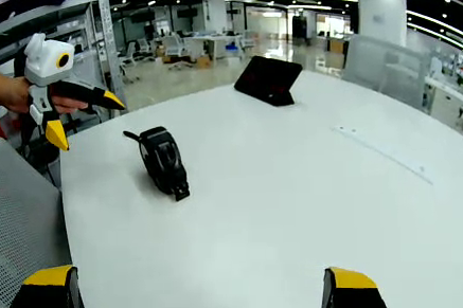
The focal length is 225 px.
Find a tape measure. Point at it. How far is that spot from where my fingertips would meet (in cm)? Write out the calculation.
Where the fingertips would meet: at (207, 261), depth ≈ 12.5 cm
Tape measure: at (164, 158), depth ≈ 31.2 cm
Ahead = object depth − fingertip depth = 31.2 − 12.5 = 18.7 cm
Right of the fingertips ≈ -5.5 cm
Down from the fingertips ≈ -6.3 cm
Distance = √(ahead² + right² + down²) = √(18.7² + (-5.5)² + (-6.3)²) = 20.5 cm
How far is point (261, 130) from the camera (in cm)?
45.0
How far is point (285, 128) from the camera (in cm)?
45.0
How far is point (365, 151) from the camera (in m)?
0.357
